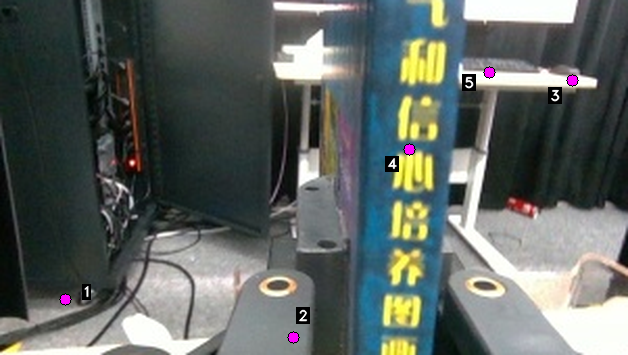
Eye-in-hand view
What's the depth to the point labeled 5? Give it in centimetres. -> Depth: 146 cm.
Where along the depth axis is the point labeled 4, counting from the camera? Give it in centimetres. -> I'd say 6 cm.
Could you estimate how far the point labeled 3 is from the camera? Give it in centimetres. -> 142 cm, roughly.
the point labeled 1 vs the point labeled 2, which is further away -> The point labeled 1 sits farther back.
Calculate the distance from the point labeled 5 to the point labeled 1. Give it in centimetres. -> They're about 153 cm apart.
